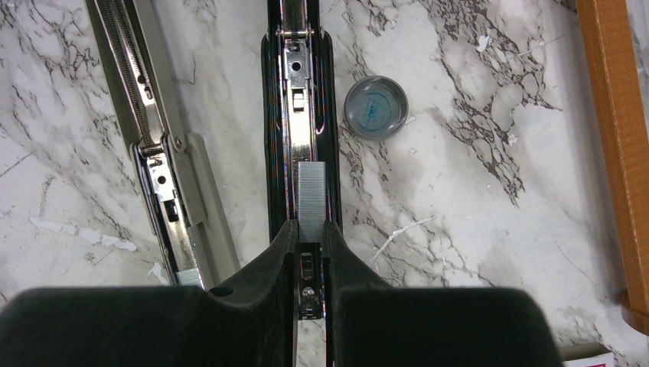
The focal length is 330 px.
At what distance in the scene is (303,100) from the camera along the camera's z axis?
6.03 inches

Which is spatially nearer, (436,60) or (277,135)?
(277,135)

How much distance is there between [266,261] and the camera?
0.095 meters

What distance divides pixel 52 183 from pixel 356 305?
219 mm

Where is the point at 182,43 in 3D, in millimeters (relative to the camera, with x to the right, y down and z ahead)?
(-77, -77, 177)

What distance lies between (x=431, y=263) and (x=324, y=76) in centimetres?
12.1

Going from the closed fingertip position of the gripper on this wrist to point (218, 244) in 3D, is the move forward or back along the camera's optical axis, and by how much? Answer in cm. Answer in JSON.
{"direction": "forward", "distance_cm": 3.0}

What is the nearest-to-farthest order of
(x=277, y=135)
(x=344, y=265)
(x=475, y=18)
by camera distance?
(x=344, y=265)
(x=277, y=135)
(x=475, y=18)

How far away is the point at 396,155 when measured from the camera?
0.186 meters

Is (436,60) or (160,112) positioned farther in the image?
(436,60)

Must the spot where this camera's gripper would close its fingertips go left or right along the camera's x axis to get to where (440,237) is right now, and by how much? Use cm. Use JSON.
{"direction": "right", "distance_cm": 7.1}

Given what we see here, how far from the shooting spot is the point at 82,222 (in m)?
0.187

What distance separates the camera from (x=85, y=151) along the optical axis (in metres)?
0.183

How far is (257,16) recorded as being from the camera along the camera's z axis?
0.579ft

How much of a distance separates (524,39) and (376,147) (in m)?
0.100

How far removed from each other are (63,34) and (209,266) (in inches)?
5.81

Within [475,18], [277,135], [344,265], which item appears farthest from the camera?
[475,18]

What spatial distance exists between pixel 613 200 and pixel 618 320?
0.274ft

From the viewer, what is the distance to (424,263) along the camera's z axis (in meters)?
0.193

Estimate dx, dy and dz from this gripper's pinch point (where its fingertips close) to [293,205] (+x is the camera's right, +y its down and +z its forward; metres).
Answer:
(-0.010, -0.010, 0.007)

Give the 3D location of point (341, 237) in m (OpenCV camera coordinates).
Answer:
(0.005, 0.018, 0.117)

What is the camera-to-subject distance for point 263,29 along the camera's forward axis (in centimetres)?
17.7

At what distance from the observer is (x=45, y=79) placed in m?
0.179

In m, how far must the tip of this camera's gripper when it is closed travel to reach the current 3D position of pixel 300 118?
0.051

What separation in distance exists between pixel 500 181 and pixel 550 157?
31 mm

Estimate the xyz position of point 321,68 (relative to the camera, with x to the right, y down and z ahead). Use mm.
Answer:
(-2, -54, 154)

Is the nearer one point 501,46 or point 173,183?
point 173,183
